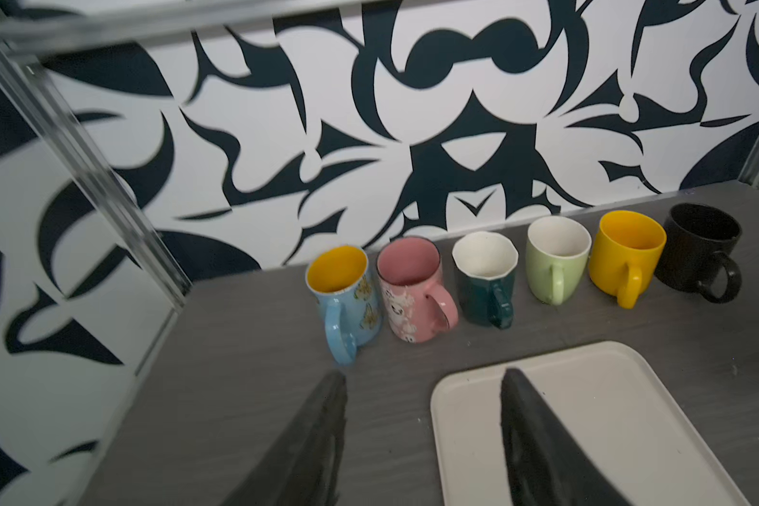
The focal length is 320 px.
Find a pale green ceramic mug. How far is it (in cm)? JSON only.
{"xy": [559, 241], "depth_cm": 48.0}
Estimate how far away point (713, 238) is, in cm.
46.7
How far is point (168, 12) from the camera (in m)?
0.395
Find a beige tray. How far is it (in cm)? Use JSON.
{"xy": [611, 401], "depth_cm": 37.4}
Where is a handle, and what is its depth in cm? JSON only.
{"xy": [626, 297], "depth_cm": 42.3}
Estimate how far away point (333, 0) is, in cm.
41.4
